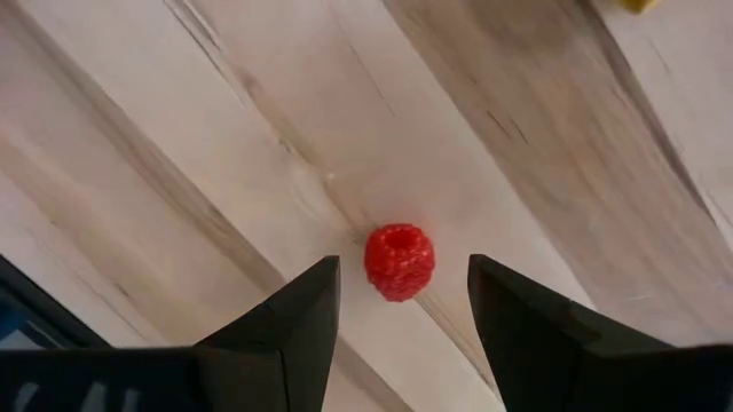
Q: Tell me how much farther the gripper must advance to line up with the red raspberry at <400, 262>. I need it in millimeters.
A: 8 millimeters.
